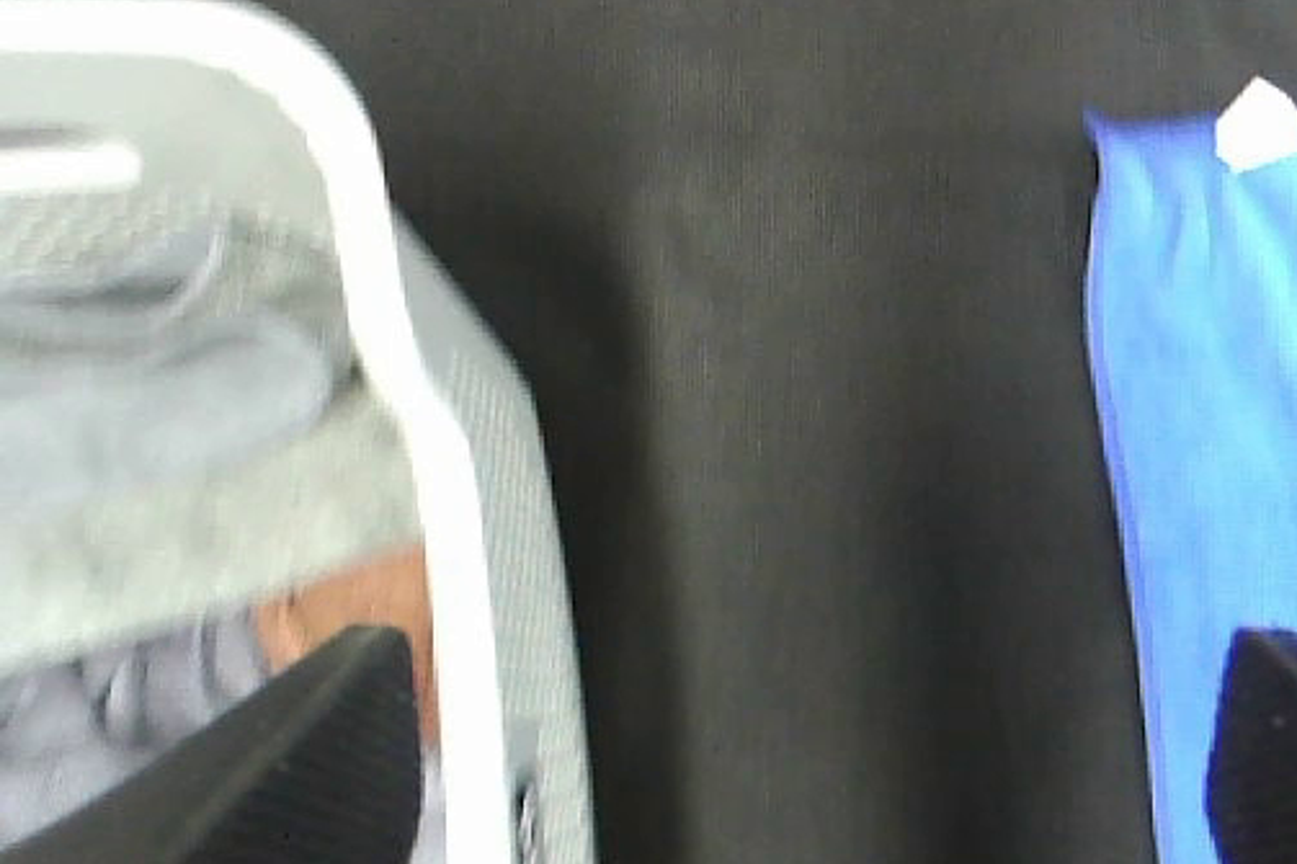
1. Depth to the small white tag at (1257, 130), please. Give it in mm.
That's 444 millimeters.
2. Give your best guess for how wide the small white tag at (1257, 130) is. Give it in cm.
My estimate is 3.3 centimeters.
